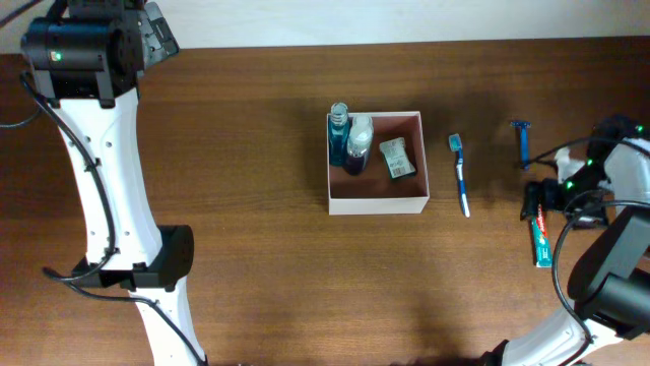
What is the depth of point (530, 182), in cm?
83.3
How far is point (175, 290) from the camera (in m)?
0.573
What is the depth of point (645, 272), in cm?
50.2
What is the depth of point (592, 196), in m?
0.751
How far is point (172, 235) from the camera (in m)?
0.541
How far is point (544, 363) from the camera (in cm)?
61.5
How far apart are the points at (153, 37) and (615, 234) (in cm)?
57.4
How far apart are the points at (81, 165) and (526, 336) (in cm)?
60.7
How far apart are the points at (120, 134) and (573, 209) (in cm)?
71.0
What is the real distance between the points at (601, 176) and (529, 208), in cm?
13.9
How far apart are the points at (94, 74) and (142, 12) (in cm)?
19.9
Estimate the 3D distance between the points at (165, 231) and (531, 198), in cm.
61.5
